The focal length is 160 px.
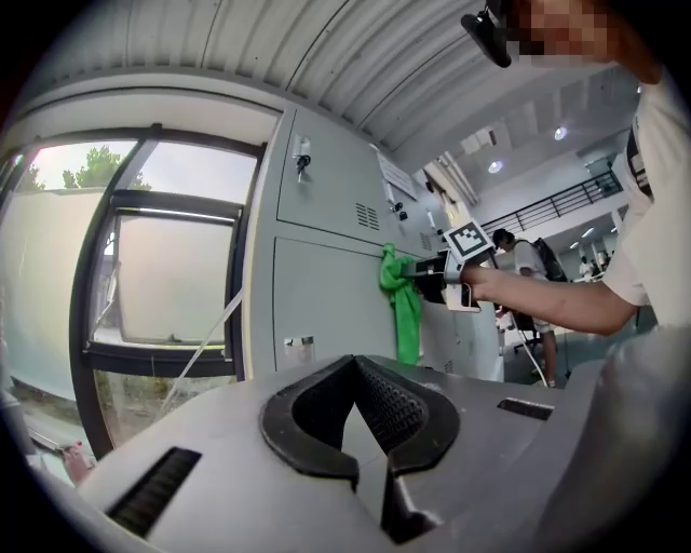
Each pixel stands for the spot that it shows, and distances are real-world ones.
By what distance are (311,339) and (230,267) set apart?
77.4cm

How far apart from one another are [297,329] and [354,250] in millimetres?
187

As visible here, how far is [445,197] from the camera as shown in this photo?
4.537m

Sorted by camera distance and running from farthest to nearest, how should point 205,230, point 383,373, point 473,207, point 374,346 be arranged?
1. point 473,207
2. point 205,230
3. point 374,346
4. point 383,373

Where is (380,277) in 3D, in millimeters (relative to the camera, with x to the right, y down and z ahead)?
(67, 3, 339)

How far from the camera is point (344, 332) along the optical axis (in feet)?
0.858

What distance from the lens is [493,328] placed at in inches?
33.58

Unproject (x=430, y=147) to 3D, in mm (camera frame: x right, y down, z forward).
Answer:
(793, -1246, 1247)

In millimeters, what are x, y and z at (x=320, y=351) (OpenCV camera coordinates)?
(-42, 113, 227)

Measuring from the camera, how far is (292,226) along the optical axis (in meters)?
0.256

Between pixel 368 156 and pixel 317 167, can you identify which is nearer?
pixel 317 167

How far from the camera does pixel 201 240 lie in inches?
28.92

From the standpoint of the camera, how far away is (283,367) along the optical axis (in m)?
0.191

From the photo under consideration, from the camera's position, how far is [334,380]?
8.4 cm

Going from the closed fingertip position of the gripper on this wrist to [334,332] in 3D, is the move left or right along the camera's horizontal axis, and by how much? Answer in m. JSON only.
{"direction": "left", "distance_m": 0.031}

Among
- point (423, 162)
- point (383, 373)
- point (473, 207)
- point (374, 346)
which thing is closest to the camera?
point (383, 373)

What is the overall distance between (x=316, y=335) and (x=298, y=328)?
30 mm

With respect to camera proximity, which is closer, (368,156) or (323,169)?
(323,169)

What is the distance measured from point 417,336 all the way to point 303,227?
31.9 cm

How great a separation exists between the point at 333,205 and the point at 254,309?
24.8 cm

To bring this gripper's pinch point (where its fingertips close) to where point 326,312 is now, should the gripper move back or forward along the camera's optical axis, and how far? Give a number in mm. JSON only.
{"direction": "forward", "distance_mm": 142}

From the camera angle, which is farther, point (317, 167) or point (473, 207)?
point (473, 207)

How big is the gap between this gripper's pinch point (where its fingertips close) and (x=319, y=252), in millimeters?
197

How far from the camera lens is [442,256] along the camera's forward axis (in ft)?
0.911

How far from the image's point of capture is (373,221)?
39.0cm

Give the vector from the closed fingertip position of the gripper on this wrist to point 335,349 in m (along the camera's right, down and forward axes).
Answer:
(-0.029, 0.063, 0.133)

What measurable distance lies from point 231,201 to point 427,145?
1.738m
